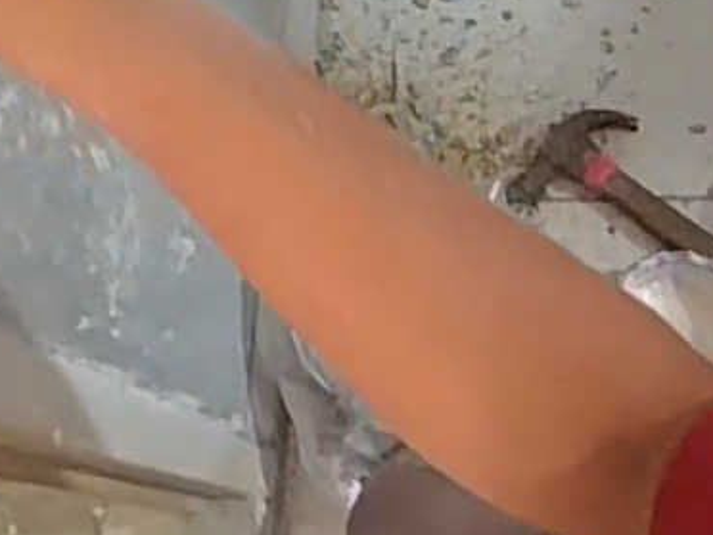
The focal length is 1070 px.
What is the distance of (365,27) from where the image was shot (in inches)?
41.52

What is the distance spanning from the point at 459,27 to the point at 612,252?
0.27 m

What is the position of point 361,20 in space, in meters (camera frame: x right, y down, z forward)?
(0.005, -0.244, 1.058)

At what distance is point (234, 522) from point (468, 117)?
1.351ft

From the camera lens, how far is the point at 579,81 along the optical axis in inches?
39.13

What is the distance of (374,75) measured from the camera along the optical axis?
3.410ft

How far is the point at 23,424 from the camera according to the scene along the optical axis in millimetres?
550

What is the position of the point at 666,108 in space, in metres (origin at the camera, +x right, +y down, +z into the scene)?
(0.289, -0.149, 0.967)

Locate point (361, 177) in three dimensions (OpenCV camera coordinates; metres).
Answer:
(0.002, -0.027, 0.322)

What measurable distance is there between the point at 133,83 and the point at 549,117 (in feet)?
2.43

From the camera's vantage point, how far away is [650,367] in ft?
1.18

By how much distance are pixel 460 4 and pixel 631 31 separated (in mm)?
171

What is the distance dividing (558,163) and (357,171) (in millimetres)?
665

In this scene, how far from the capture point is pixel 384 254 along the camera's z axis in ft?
1.08

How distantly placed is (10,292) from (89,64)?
0.884 feet

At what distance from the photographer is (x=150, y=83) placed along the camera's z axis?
0.30 meters

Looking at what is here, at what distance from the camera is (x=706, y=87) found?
0.97 meters

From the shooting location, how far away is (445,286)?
13.23 inches
